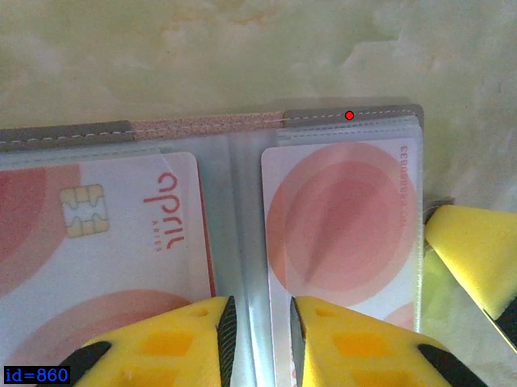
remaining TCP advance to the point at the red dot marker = 38 millimetres.
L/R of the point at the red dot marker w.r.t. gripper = Right.
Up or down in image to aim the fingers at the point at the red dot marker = Up.
